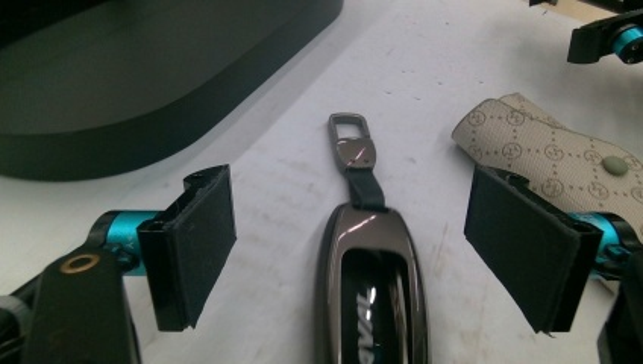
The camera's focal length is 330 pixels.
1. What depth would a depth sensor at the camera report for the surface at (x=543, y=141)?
159 mm
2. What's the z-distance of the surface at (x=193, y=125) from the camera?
159 mm
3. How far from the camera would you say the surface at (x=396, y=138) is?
188 mm
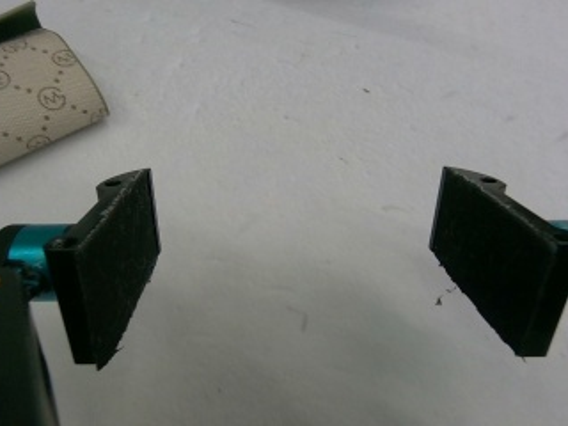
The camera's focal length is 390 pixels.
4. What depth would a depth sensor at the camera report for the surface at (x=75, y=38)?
183 mm
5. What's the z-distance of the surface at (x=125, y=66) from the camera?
173 mm
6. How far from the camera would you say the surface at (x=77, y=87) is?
135 mm
